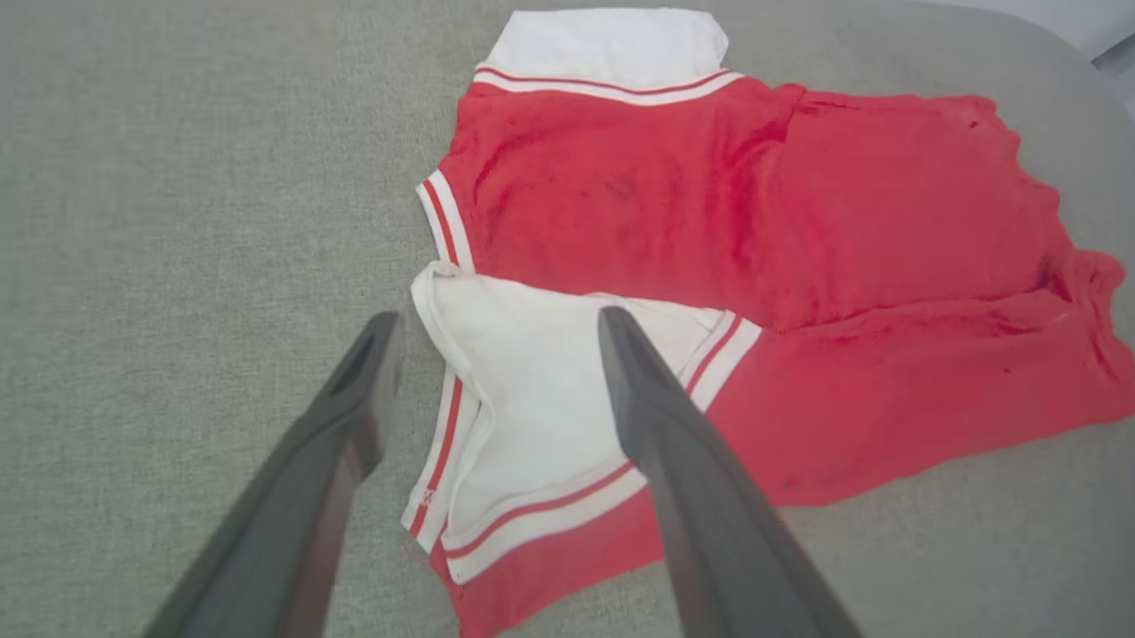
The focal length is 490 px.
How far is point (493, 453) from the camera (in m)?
0.195
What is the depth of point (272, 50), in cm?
26.7
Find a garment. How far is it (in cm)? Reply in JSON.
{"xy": [832, 215], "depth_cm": 28.4}
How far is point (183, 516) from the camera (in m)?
0.177
